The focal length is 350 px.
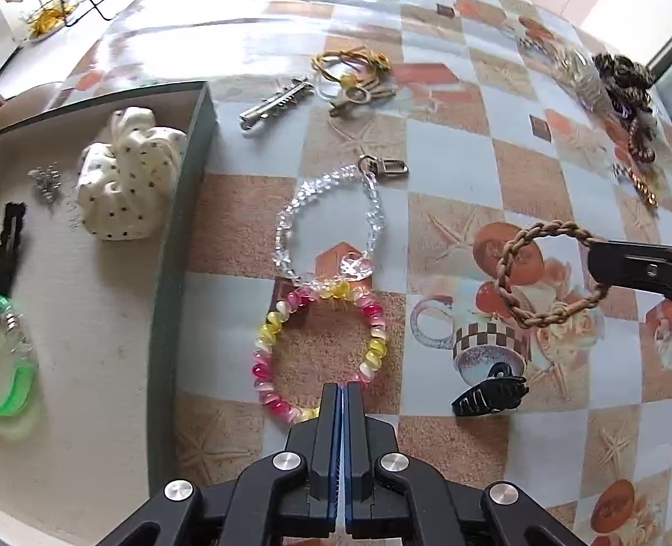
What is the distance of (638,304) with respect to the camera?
19.7 centimetres

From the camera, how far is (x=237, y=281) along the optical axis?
7.01 inches

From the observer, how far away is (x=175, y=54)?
238 millimetres

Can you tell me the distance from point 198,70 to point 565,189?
302mm

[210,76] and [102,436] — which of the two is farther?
[210,76]

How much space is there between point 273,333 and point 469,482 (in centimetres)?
13.3

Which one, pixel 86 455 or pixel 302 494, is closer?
pixel 302 494

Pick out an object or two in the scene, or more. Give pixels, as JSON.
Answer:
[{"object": "pink-yellow bead bracelet", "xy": [322, 352]}]

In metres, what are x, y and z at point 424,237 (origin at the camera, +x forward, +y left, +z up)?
(0.195, -0.051, 0.021)

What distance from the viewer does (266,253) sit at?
184mm

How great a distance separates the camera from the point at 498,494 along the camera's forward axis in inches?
2.25

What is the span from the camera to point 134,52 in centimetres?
24.0

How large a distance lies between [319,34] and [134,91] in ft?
0.54

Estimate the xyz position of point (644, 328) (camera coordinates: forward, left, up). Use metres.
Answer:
(0.191, -0.243, -0.037)

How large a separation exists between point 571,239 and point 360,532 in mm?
234

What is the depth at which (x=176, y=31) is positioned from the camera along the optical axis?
25.0 centimetres

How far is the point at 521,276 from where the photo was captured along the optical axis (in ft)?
0.63

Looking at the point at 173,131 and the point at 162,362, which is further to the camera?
the point at 173,131
